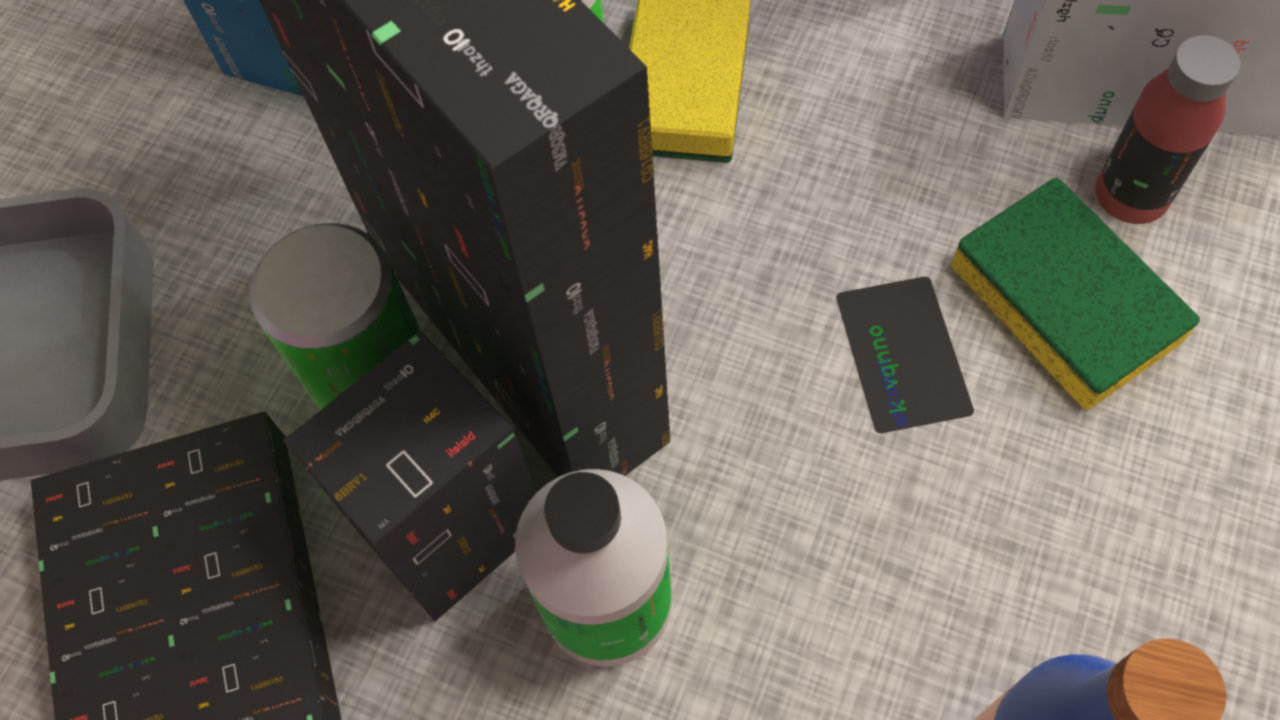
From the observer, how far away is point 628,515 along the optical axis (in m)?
0.519

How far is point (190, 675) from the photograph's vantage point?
1.933 ft

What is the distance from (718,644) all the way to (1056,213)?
296 millimetres

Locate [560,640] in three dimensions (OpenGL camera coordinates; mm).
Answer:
(-38, -133, -596)

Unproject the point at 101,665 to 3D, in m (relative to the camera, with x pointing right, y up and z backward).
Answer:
(-0.254, -0.144, -0.593)

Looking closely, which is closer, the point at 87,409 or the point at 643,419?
the point at 643,419

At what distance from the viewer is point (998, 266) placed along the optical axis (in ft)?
2.200

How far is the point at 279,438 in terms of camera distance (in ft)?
2.168

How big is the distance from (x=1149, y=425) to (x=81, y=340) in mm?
584

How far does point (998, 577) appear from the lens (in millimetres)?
627

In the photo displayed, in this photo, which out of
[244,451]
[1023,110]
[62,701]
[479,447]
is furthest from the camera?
[1023,110]

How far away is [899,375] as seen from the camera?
0.675 meters

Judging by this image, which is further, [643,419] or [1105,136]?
[1105,136]

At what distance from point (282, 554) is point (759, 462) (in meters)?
0.245

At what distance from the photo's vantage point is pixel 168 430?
682 mm

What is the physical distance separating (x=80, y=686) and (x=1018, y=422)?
483 millimetres

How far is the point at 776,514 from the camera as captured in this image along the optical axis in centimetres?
64.6
